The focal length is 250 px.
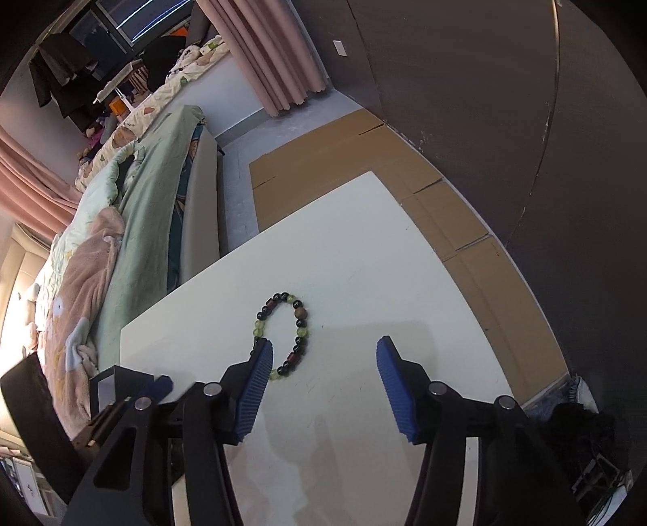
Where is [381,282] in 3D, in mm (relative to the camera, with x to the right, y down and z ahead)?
(45, 4, 189)

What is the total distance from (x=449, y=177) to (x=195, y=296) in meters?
0.806

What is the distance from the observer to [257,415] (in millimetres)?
181

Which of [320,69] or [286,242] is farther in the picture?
[320,69]

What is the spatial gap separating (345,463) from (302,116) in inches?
61.22

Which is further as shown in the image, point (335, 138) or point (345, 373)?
point (335, 138)

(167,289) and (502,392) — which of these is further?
(167,289)

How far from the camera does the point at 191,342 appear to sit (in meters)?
0.239

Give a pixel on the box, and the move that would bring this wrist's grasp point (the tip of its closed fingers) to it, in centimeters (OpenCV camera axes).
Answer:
(122, 385), offset (-22.4, 8.3, 5.9)

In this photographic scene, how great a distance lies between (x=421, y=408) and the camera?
0.228ft

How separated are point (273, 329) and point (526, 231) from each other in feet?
1.955

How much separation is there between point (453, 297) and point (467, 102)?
21.43 inches

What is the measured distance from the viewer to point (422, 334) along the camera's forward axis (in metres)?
0.162

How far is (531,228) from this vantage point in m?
0.416

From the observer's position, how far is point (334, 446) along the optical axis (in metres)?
0.151

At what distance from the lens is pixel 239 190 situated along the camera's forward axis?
1118mm

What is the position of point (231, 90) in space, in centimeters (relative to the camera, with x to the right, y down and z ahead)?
(-57.1, -116.0, 114.5)

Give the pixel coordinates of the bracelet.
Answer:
(284,334)

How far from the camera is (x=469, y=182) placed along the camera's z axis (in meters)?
0.602
